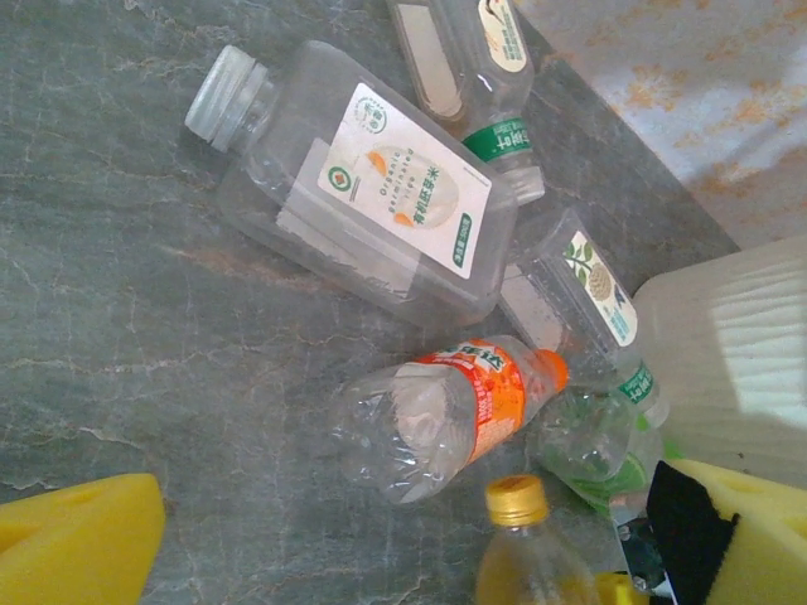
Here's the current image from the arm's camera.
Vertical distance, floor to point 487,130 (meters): 0.04
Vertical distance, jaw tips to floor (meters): 0.14
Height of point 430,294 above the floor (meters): 0.05
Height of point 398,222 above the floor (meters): 0.05
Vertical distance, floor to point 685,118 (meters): 0.04
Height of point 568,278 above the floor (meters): 0.06
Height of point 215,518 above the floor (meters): 0.00
